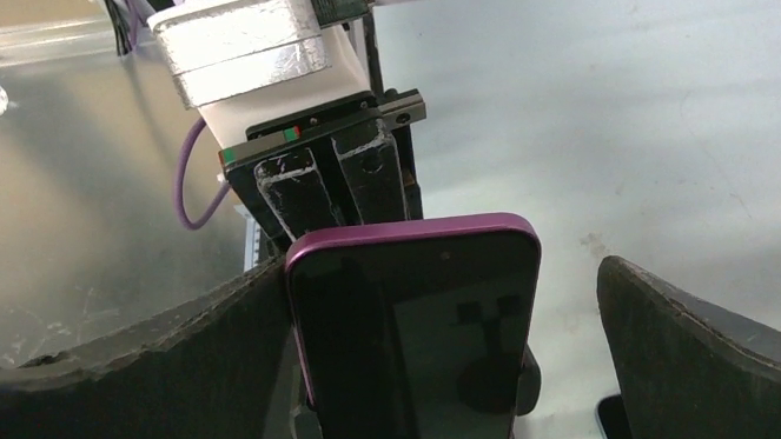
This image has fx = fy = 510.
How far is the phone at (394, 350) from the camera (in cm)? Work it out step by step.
Physical span ≈ 6.7 cm
Opposite edges: (299, 350), (524, 350)
Span in the image = 524 − 299 = 225 px
Depth = focal length × physical span ÷ span in the image = 510 × 6.7 ÷ 225 = 15.2 cm
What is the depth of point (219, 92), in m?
0.137
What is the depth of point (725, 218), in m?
0.455
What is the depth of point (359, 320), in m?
0.142
